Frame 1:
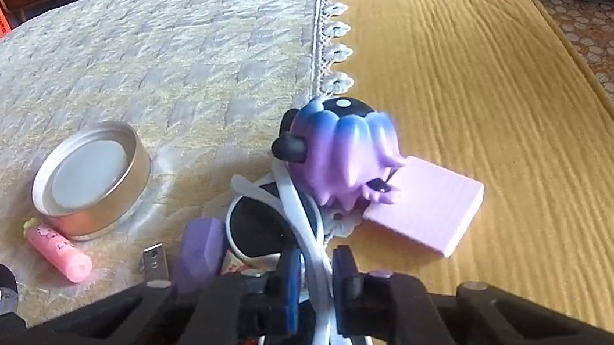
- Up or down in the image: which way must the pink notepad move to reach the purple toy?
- up
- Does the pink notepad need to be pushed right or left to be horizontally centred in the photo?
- left
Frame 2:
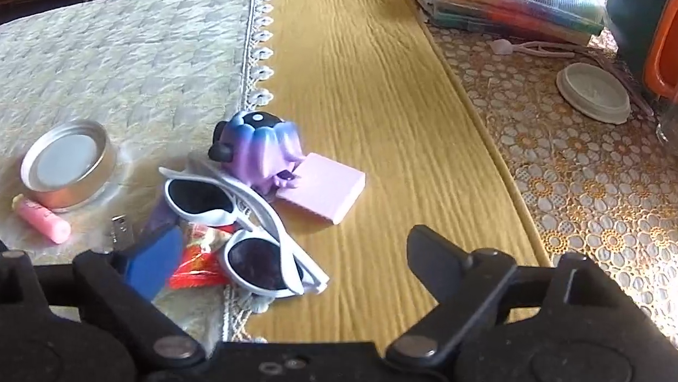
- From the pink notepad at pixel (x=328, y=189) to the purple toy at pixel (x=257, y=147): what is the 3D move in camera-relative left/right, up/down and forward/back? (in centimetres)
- left by 4.1 cm; up by 2.6 cm; back by 1.4 cm
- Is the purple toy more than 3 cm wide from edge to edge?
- yes
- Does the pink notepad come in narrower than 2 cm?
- no
